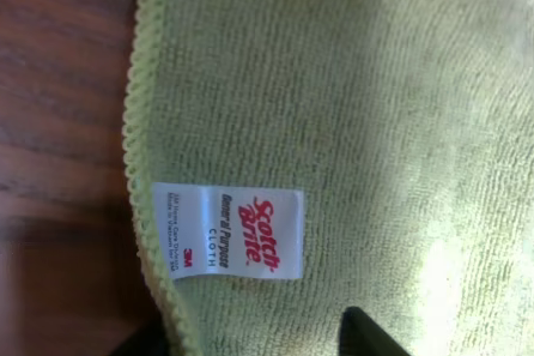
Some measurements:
The width of the white tag seen at (229, 228) is twenty-one millimetres.
Taking its longest dimension, the white tag seen at (229, 228) measures about thirty-six millimetres.
As the crow flies, the green cloth seen at (418, 95) to the white tag seen at (229, 228) is sixty-five millimetres.
From the viewpoint of this photo, the white tag seen at (229, 228) is ninety-three millimetres away.
